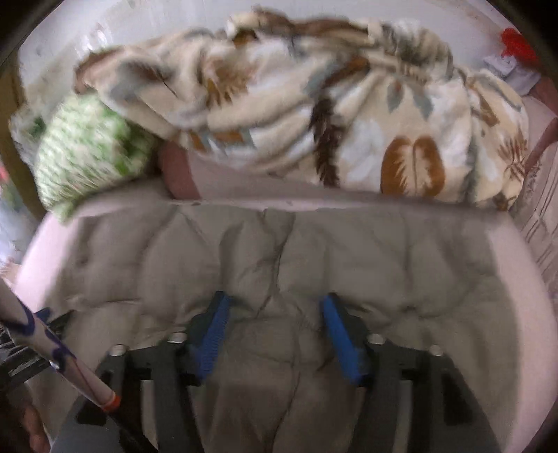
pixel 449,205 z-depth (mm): 291
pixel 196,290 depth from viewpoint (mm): 138
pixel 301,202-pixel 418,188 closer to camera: pixel 418,188
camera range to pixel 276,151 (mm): 286
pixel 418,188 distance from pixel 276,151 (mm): 228
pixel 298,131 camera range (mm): 275
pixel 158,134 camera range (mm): 264
